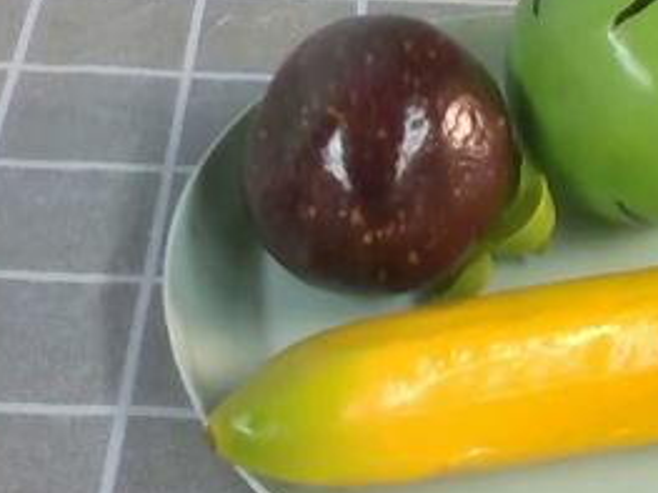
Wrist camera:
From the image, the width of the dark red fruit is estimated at 6.1 cm.
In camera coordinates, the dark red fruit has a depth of 33.8 cm.
